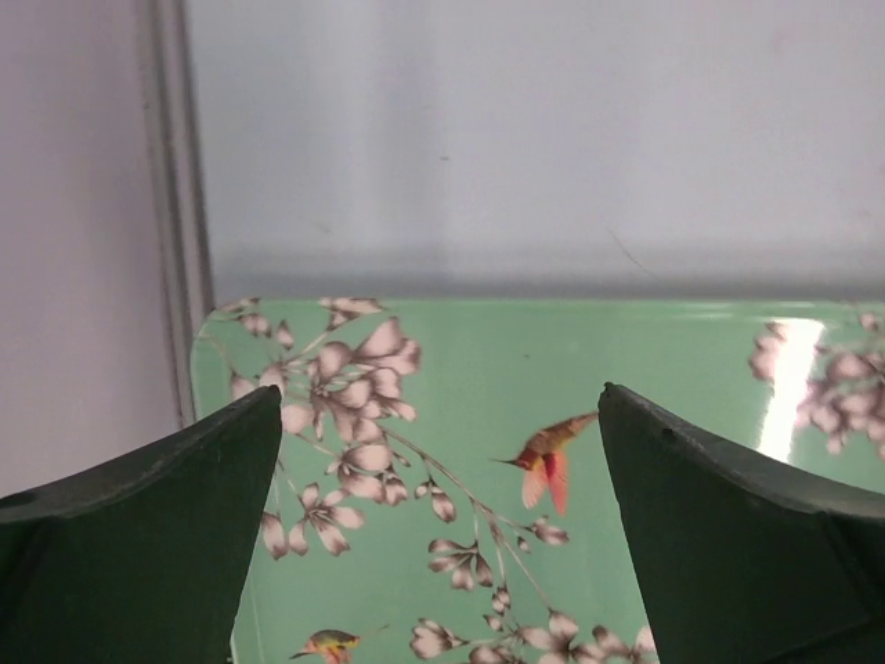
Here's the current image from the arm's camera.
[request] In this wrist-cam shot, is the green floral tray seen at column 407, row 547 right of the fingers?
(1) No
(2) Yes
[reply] 1
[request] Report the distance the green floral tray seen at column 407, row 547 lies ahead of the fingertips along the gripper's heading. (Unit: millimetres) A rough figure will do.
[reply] 31 millimetres
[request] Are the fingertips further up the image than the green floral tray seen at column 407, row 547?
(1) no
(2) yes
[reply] 2
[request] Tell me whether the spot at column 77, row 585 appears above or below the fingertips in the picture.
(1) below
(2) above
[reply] 1
